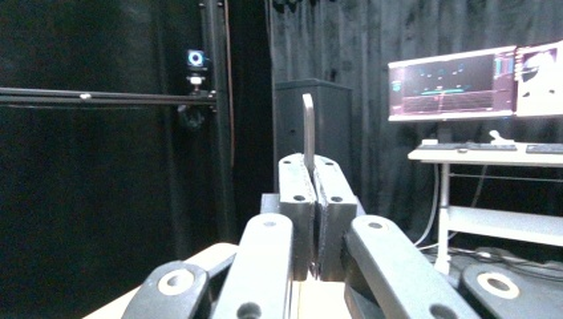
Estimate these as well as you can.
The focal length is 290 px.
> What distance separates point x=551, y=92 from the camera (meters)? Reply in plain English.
Roughly 1.35m from the viewpoint.
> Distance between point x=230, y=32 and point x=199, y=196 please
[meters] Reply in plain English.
They're about 0.89m apart.
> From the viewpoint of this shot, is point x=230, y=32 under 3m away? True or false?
true
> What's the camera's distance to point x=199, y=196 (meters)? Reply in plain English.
It's about 1.60m away.
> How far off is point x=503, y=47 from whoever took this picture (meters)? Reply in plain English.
1.43m.
